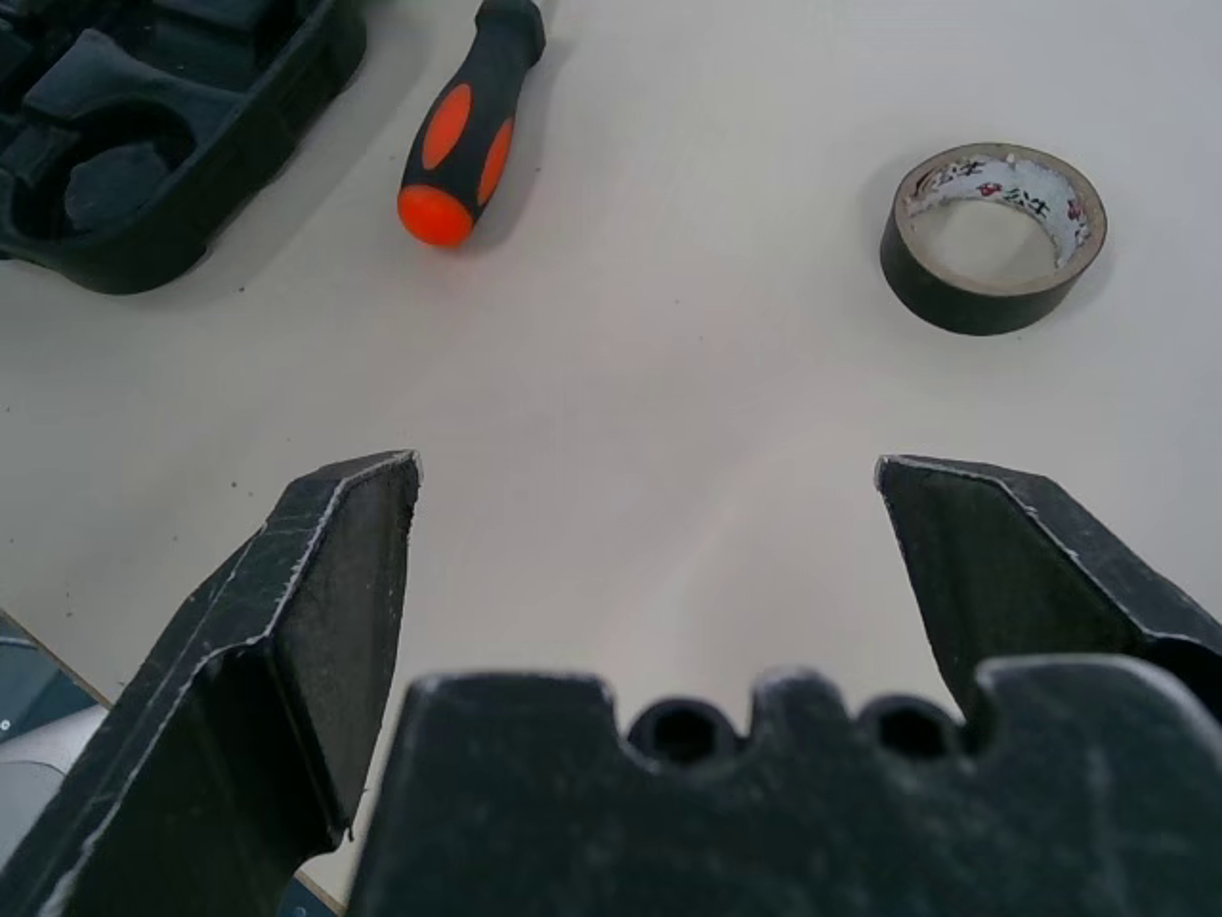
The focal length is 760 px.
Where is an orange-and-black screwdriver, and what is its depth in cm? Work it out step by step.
Pixel: (461, 151)
Edges: (434, 103), (510, 134)
Apparent size = √((510 - 434)² + (134 - 103)²) = 82 px
Physical size ≈ 2.4 cm
Distance = focal length × physical size / apparent size = 760 × 2.4 / 82 = 22.2 cm
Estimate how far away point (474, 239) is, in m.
0.241
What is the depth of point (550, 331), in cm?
22.5
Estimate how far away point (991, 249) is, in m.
0.212
